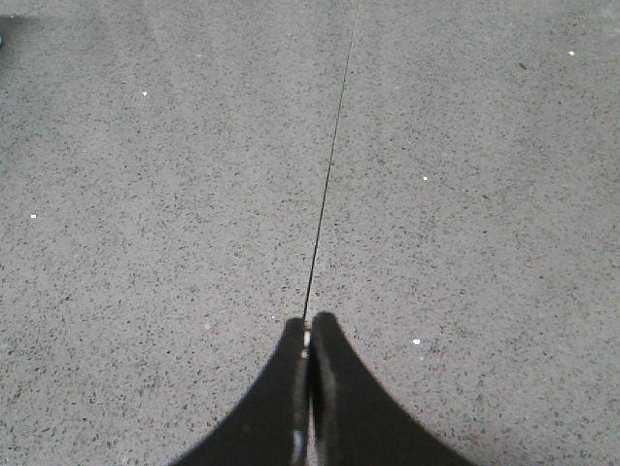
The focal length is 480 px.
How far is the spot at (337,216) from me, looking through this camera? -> about 368 mm
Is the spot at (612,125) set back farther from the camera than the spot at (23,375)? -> yes
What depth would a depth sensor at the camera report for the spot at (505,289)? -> about 325 mm
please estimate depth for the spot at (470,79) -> about 457 mm
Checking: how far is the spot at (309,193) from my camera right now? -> about 383 mm
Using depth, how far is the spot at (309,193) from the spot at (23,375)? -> about 230 mm
